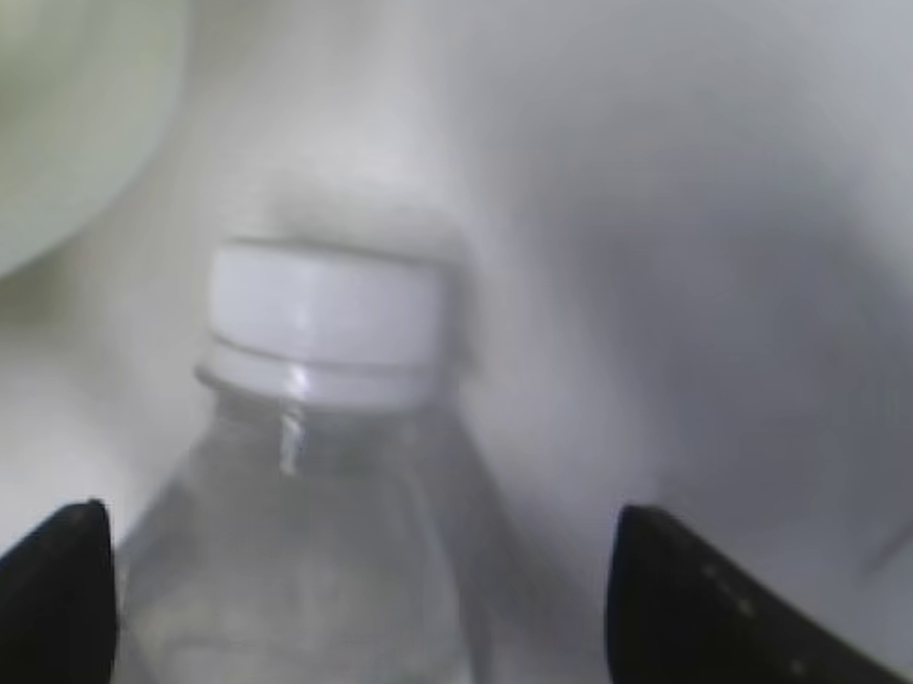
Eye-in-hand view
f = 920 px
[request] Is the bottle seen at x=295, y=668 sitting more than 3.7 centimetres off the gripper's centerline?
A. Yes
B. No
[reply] B
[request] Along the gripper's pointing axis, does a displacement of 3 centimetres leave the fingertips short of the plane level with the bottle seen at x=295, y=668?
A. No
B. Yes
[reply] A
